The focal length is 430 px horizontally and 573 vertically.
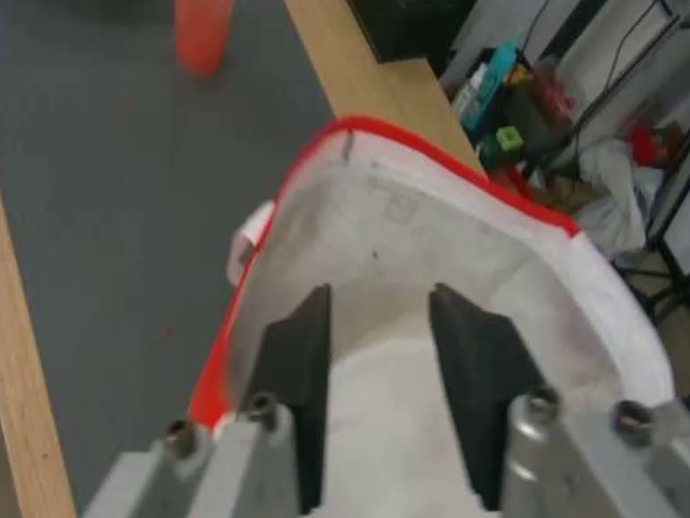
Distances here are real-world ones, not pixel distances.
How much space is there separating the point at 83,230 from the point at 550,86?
118.5 cm

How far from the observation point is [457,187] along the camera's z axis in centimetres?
27.0

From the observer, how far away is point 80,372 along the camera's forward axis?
39.1 centimetres

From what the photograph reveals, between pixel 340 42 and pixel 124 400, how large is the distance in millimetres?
520

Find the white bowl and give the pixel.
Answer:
[392,464]

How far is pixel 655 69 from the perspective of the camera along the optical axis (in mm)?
1960

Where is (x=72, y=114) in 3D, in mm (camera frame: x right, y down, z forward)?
(-300, -119, 476)

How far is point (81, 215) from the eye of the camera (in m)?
0.442

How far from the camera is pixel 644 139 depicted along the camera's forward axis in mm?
2444

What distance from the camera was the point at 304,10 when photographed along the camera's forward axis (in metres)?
0.703

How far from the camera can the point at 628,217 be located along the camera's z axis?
6.614 feet

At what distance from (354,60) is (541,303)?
0.501m

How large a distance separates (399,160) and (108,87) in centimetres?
40.9

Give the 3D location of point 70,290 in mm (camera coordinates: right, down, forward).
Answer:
(-264, 23, 413)

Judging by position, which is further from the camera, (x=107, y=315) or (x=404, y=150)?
(x=107, y=315)

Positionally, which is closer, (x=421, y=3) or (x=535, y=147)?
(x=421, y=3)

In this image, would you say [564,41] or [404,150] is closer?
[404,150]

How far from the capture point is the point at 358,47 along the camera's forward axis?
72.5 centimetres
